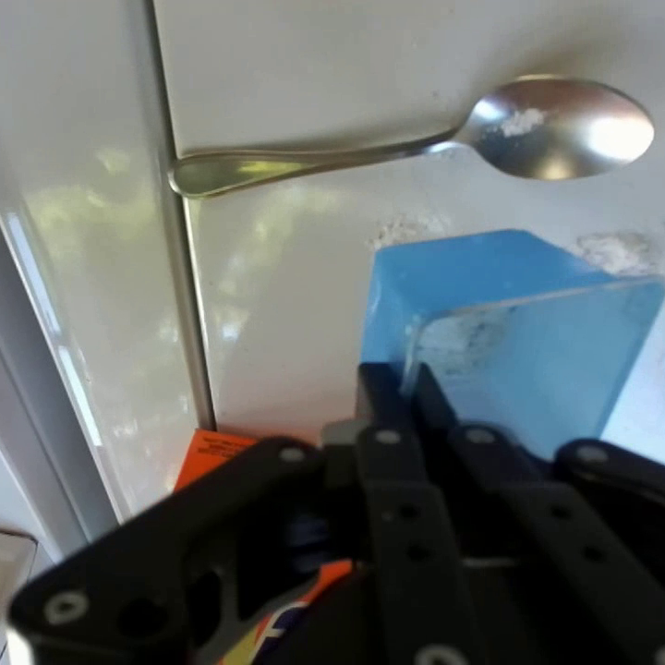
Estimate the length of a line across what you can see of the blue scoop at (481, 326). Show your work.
Real size ≈ 7.1 cm
Endpoints: (369, 288), (627, 377)
Size in pixels = √((627 - 369)² + (377 - 288)²) = 273 px
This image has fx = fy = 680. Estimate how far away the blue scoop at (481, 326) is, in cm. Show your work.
Depth = focal length × real size / size in pixels = 680 × 7.1 / 273 = 17.7 cm
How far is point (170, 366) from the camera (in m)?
0.359
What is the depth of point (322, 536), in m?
0.123
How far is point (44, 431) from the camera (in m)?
0.511
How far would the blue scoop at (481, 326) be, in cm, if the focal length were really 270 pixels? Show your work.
Depth = focal length × real size / size in pixels = 270 × 7.1 / 273 = 7.0 cm
